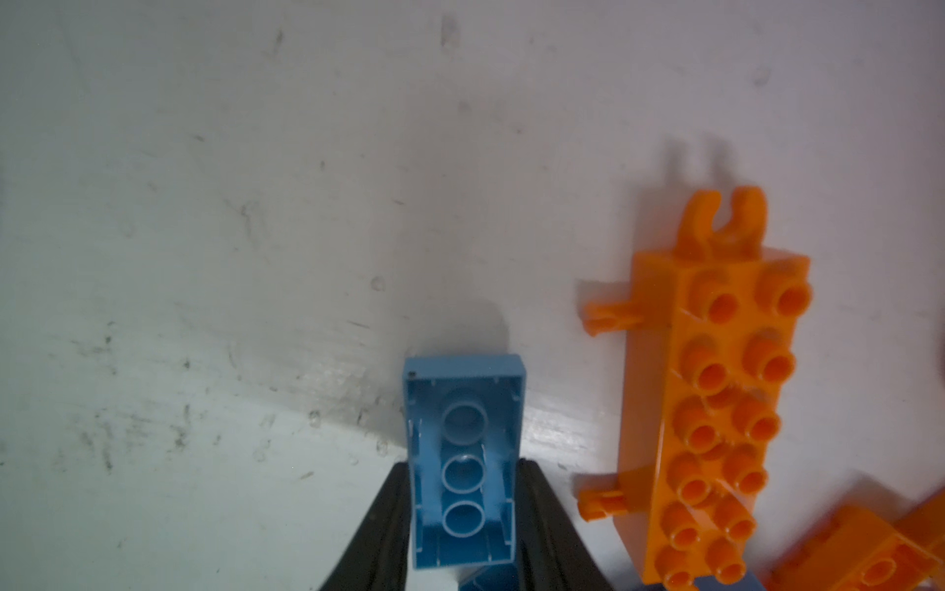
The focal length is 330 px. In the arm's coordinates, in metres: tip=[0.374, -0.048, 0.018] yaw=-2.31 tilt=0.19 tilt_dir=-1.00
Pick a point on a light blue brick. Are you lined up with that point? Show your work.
Light blue brick: pixel (463, 419)
Going straight down, the gripper lands at: (463, 483)
Offset right in the picture ≈ -0.001 m
Offset up in the picture ≈ 0.018 m
Picture right, in the arm's axes = (cos(yaw), sin(yaw)) = (cos(-2.31), sin(-2.31)) = (-0.674, -0.739)
Picture up, in the arm's axes = (-sin(yaw), cos(yaw)) = (0.739, -0.674)
Move = offset right * picture right + offset up * picture up = -0.001 * (-0.674, -0.739) + 0.018 * (0.739, -0.674) = (0.014, -0.011) m
Goal = tip + move = (0.374, -0.048) + (0.014, -0.011) = (0.388, -0.059) m
Length of the move = sqrt(0.014^2 + (-0.011)^2) = 0.018 m
Lined up (within 0.02 m)? 0.018 < 0.02, so yes
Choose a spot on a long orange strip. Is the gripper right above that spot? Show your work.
Long orange strip: pixel (716, 409)
Going straight down, the gripper lands at: (463, 483)
Offset right in the picture ≈ 0.066 m
Offset up in the picture ≈ 0.022 m
Picture right, in the arm's axes = (cos(yaw), sin(yaw)) = (cos(-2.31), sin(-2.31)) = (-0.674, -0.739)
Picture up, in the arm's axes = (-sin(yaw), cos(yaw)) = (0.739, -0.674)
Move = offset right * picture right + offset up * picture up = 0.066 * (-0.674, -0.739) + 0.022 * (0.739, -0.674) = (-0.028, -0.064) m
Goal = tip + move = (0.374, -0.048) + (-0.028, -0.064) = (0.346, -0.112) m
Length of the move = sqrt((-0.028)^2 + (-0.064)^2) = 0.070 m
Lined up (within 0.02 m)? 0.070 >= 0.02, so no
